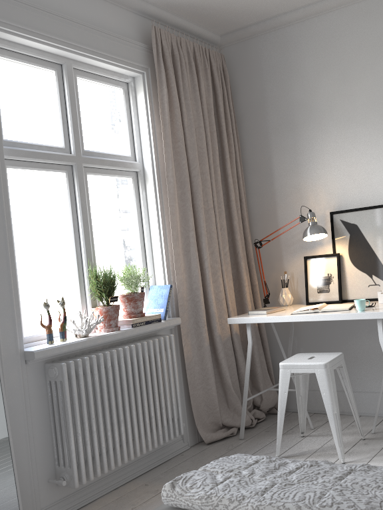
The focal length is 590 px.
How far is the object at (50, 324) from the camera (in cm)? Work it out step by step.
Endpoints: (44, 302), (50, 344)
Actual span: about 21.1 cm
Span in pixels = sqrt((50 - 44)^2 + (344 - 302)^2) = 42 px
Distance = focal length * actual span / span in pixels = 590 * 21.1 / 42 = 296.4 cm
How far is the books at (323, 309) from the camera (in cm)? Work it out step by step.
Endpoints: (295, 310), (354, 306)
Actual span: about 35.9 cm
Span in pixels = sqrt((354 - 295)^2 + (310 - 306)^2) = 59 px
Distance = focal length * actual span / span in pixels = 590 * 35.9 / 59 = 359.0 cm
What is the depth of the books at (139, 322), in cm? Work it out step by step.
Endpoints: (118, 324), (161, 319)
Actual span: about 24.9 cm
Span in pixels = sqrt((161 - 118)^2 + (324 - 319)^2) = 43 px
Distance = focal length * actual span / span in pixels = 590 * 24.9 / 43 = 341.7 cm
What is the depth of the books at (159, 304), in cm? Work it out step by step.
Endpoints: (169, 284), (162, 320)
Actual span: about 22.6 cm
Span in pixels = sqrt((169 - 162)^2 + (320 - 284)^2) = 37 px
Distance = focal length * actual span / span in pixels = 590 * 22.6 / 37 = 360.4 cm
